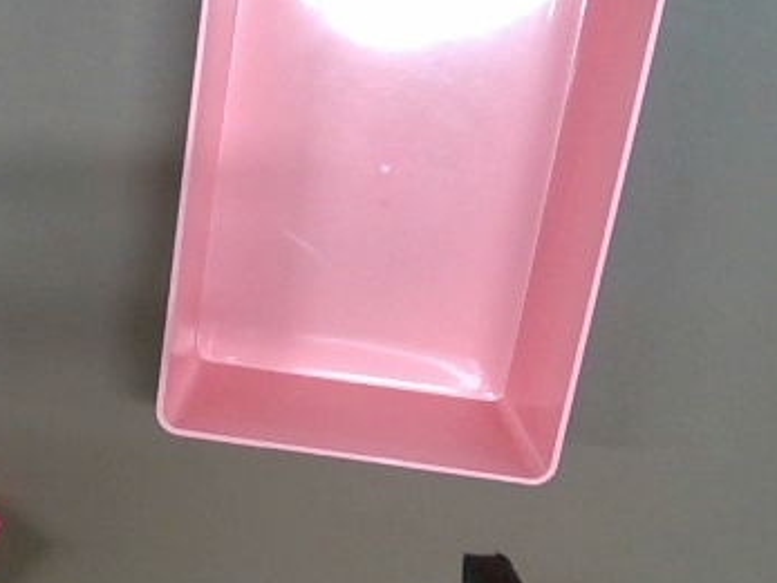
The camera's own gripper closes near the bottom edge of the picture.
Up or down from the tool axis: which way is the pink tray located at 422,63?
Up.
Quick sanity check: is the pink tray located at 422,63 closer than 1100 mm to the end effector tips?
Yes.
